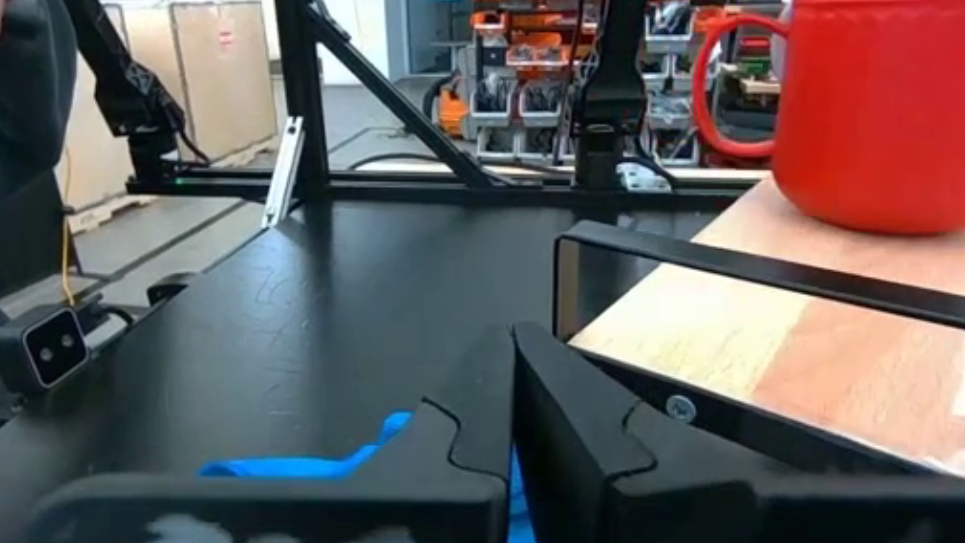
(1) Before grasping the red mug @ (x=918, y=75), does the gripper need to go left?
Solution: no
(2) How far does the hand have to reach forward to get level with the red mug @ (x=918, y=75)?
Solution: Around 12.5 cm to go.
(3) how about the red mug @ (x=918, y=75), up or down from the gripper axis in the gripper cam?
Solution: Up, in the image.
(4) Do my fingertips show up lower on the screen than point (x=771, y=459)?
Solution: No.
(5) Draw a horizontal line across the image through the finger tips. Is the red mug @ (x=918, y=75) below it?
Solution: No.
